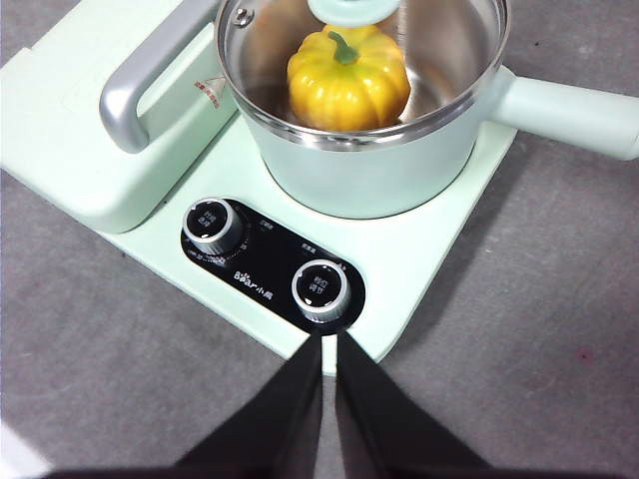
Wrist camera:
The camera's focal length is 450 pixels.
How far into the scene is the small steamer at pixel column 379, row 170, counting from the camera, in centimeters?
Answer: 24.0 cm
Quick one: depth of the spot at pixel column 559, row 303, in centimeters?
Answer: 31.2 cm
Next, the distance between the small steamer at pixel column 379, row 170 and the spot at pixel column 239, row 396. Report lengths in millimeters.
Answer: 187 mm
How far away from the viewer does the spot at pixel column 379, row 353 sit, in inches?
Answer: 10.2 in
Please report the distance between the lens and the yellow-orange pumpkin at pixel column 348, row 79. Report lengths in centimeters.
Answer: 28.1 cm
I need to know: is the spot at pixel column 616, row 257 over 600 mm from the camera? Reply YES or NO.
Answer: NO
